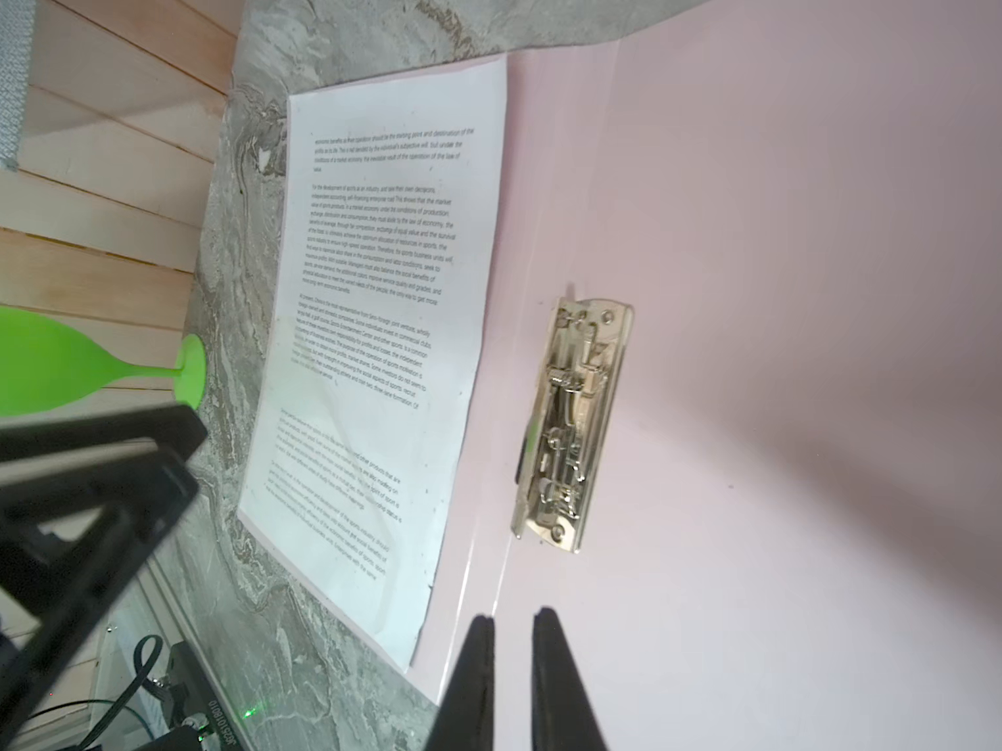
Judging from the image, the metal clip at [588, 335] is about 0.100 meters long.
